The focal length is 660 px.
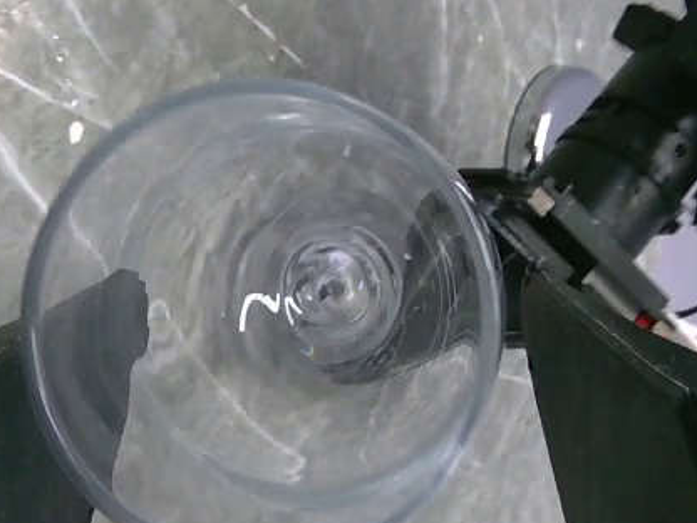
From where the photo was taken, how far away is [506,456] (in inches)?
19.76

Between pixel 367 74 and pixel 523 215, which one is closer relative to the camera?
pixel 523 215

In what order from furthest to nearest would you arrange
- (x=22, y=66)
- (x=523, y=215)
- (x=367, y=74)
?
(x=367, y=74) → (x=523, y=215) → (x=22, y=66)

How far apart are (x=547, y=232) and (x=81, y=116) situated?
0.590ft

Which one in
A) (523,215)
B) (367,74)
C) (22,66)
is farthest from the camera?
(367,74)

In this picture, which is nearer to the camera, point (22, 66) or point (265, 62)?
point (22, 66)

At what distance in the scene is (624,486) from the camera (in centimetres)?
9.7

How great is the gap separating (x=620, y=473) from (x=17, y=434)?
0.290 feet

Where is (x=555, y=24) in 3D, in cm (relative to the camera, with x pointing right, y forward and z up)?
(15.1, 46.7, 17.3)

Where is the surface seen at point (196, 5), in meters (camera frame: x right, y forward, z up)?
(-0.062, 0.263, 0.105)

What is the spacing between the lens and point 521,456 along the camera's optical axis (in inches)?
20.47

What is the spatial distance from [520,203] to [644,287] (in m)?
0.062

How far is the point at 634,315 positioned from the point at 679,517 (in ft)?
0.645

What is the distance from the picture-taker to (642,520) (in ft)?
0.297

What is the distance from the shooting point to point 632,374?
3.63 inches

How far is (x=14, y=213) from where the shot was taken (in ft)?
0.746

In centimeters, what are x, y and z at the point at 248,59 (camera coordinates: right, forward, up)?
(-4.4, 28.5, 8.9)

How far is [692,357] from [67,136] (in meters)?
0.214

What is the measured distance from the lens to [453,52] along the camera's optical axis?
1.270ft

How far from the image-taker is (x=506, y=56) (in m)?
0.428

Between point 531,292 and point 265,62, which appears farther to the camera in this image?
point 265,62

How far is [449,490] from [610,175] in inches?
10.55

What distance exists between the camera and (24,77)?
0.222 metres
